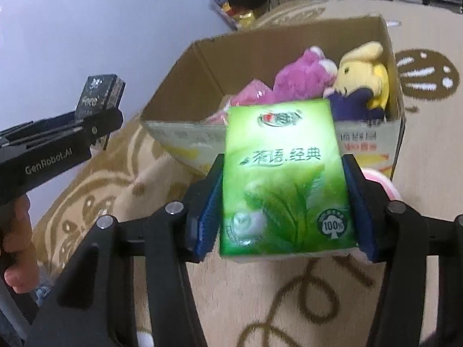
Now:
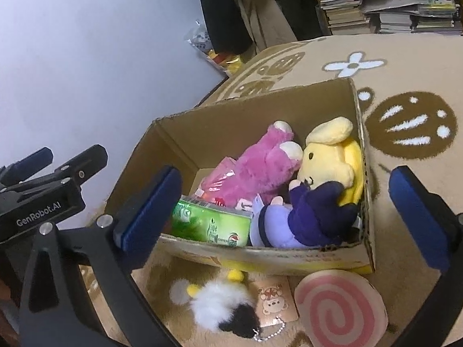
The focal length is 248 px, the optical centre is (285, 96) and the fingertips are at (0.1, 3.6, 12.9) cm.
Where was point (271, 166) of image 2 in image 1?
[311, 76]
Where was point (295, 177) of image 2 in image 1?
[330, 87]
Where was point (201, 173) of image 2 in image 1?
[226, 97]
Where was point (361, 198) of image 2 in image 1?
[387, 105]
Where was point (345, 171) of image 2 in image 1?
[376, 81]
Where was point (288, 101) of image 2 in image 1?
[326, 31]
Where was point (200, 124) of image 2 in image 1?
[237, 48]
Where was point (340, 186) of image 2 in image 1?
[371, 93]
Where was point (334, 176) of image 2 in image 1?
[366, 83]
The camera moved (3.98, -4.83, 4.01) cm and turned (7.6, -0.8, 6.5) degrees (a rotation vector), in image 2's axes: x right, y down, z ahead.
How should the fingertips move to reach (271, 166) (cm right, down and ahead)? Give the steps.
In image 1: (311, 76)
Lens distortion: small
Without the rotation = (311, 76) rotated by (-7.6, 0.8, -6.5) degrees = (314, 106)
Parallax in y = 106 - 166 = -60 px
Pixels from centre = 106 - 96 = 10 px
Depth = (focal length × move down - pixels from centre × move ahead) / parallax = (248 × (-4.83) - 10 × 4.01) / (-60) = (-1197.84 - 40.1) / (-60) = -1237.94 / (-60) = 20.6 cm
Right of the camera ≈ -1.2 cm
Down from the camera ≈ 6.0 cm
Offset = (right, down, depth) - fingertips = (-1.2, 6.0, 20.6) - (0.1, 3.6, 12.9) = (-1.3, 2.4, 7.7) cm
Would closing now pinch that exact spot? no
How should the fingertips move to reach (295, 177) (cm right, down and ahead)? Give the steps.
In image 1: (330, 87)
Lens distortion: small
Without the rotation = (330, 87) rotated by (-7.6, 0.8, -6.5) degrees = (334, 115)
Parallax in y = 115 - 177 = -62 px
Pixels from centre = 115 - 96 = 19 px
Depth = (focal length × move down - pixels from centre × move ahead) / parallax = (248 × (-4.83) - 19 × 4.01) / (-62) = (-1197.84 - 76.19) / (-62) = -1274.03 / (-62) = 20.5 cm
Right of the camera ≈ 0.8 cm
Down from the camera ≈ 7.0 cm
Offset = (right, down, depth) - fingertips = (0.8, 7.0, 20.5) - (0.1, 3.6, 12.9) = (0.7, 3.4, 7.6) cm
Would closing now pinch that exact spot? no
